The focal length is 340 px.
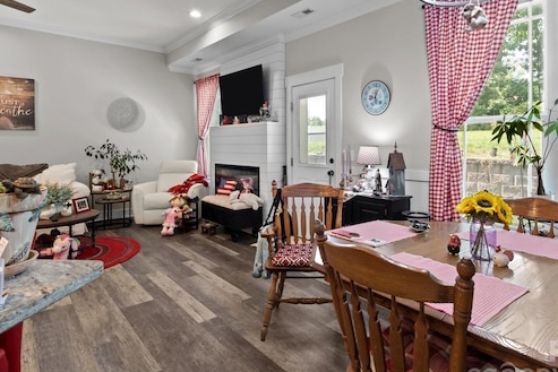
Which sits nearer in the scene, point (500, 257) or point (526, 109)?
point (500, 257)

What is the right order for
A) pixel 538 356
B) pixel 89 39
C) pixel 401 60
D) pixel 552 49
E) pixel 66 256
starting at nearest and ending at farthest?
pixel 538 356 < pixel 552 49 < pixel 401 60 < pixel 66 256 < pixel 89 39

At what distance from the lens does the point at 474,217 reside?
1.42 m

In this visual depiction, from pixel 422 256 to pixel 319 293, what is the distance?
1.55 m

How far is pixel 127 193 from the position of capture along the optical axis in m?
5.56

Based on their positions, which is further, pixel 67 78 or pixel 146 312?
pixel 67 78

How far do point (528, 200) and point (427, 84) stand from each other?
1573 millimetres

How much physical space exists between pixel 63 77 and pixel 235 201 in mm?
3346

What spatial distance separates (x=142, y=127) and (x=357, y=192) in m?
4.32

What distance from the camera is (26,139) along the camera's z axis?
5203 millimetres

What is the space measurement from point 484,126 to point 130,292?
341 cm

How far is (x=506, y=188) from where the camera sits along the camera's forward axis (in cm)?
281

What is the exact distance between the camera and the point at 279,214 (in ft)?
8.44

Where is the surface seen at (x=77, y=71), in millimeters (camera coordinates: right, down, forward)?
(-3103, -1789, 5476)

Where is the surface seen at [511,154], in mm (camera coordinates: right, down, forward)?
(1920, -263, 2683)

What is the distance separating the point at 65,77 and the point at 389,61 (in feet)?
15.9

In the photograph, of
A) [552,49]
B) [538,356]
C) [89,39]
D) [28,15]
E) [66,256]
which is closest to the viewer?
[538,356]

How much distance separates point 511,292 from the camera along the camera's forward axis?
111 cm

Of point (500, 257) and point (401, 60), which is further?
point (401, 60)

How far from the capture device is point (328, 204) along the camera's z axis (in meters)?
2.55

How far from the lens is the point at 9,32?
4972 mm

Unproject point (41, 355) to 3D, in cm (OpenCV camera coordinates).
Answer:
(-142, 102, 226)

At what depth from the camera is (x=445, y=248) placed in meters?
1.58
